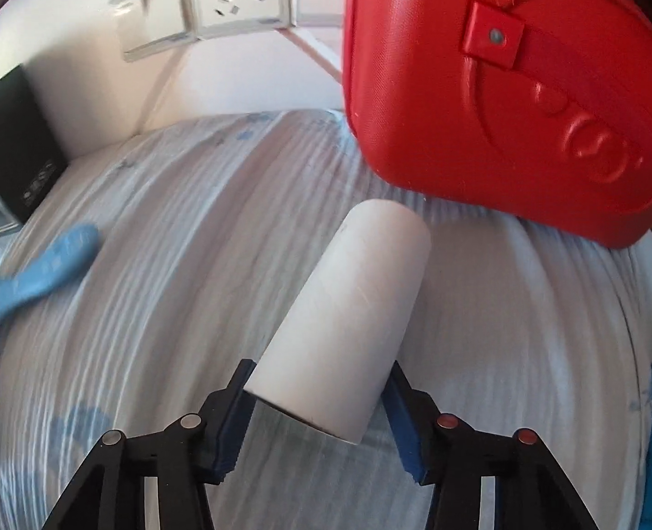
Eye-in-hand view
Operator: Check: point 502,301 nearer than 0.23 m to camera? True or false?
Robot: true
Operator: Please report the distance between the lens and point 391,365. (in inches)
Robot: 3.9 in
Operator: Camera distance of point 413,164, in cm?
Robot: 14.7 cm
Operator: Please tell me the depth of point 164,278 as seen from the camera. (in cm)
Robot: 14.6 cm
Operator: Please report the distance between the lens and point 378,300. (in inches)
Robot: 3.9 in
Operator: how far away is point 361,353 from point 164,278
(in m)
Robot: 0.123 m
